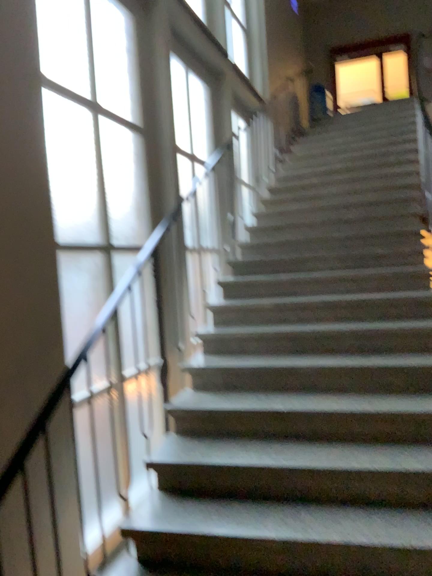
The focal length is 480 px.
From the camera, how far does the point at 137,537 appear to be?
2.04 m

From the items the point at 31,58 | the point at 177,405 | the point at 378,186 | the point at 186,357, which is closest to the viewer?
the point at 31,58

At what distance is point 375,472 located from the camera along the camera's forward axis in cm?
211

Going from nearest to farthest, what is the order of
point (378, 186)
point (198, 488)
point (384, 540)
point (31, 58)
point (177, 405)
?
1. point (384, 540)
2. point (31, 58)
3. point (198, 488)
4. point (177, 405)
5. point (378, 186)

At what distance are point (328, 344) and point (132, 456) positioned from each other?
1.32 meters

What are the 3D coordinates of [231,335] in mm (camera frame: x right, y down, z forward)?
(113, 362, 3266)

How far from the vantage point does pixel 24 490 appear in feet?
6.06

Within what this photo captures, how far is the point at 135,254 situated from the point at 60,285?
757 millimetres

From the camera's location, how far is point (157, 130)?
369 centimetres

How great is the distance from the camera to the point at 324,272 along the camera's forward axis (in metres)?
3.67

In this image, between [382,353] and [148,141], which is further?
[148,141]

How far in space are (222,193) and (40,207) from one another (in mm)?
2746

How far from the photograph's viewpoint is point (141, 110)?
3.69 meters

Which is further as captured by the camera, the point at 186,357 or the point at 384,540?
the point at 186,357

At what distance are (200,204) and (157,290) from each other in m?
0.81

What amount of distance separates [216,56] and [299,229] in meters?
1.92

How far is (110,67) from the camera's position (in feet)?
11.7

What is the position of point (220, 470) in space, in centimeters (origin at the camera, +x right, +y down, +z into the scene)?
(3, 89, 227)

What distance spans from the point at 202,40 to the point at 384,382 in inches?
135

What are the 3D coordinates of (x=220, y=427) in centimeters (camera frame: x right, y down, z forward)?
(3, 77, 254)

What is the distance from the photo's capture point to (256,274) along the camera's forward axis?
3943mm

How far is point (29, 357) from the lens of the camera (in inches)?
79.3

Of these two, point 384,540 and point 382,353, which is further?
point 382,353
